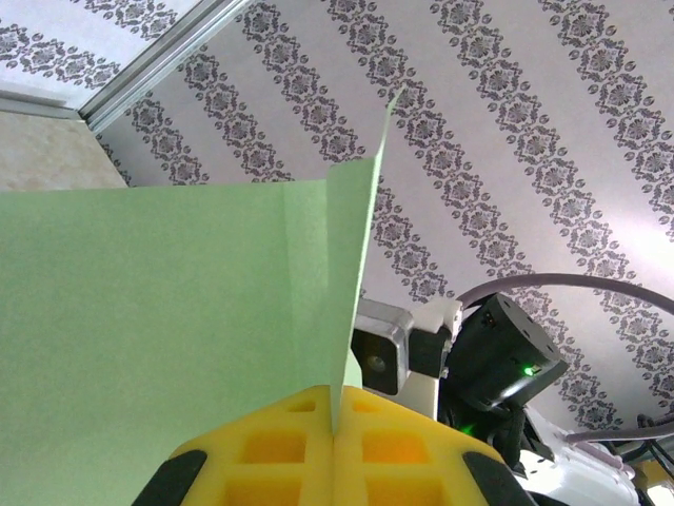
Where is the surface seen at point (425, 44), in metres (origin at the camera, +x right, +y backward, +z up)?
(0.153, -0.657, 0.338)

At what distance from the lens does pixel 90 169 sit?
65.1cm

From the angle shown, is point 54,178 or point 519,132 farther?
point 519,132

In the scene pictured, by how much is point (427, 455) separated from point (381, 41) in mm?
714

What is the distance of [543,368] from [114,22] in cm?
70.4

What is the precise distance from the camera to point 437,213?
0.709 meters

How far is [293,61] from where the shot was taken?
69.8 cm

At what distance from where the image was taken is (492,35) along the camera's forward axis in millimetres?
639

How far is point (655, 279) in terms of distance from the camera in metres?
0.671

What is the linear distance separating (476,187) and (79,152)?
0.645 meters

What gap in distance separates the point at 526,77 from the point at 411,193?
0.250 m

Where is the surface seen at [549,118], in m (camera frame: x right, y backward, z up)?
(0.347, -0.649, 0.218)

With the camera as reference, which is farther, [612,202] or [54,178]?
[612,202]

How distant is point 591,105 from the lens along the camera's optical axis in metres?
0.637

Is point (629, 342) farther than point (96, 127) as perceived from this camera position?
No

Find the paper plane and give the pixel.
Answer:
(158, 316)

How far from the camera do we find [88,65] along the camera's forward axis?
0.654m

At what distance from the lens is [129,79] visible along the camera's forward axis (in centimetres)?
72.6
